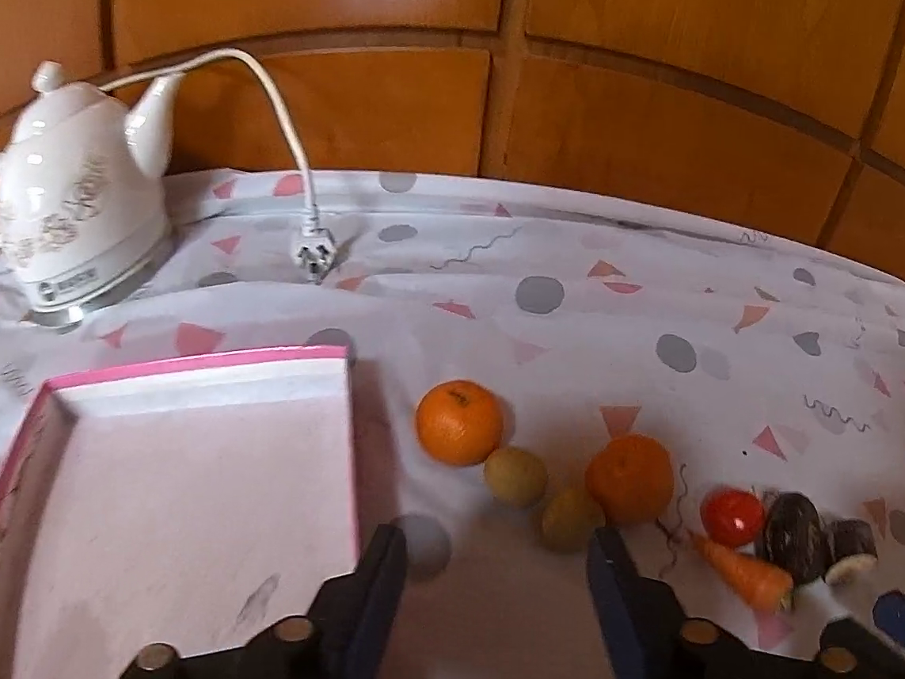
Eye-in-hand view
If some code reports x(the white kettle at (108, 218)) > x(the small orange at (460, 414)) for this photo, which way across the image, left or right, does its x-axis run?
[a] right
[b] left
b
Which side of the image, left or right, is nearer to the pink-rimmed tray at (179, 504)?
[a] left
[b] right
a
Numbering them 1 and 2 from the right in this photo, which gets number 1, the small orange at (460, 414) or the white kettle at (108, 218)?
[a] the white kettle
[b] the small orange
b
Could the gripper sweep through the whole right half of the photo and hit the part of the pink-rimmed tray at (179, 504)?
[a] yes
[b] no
b
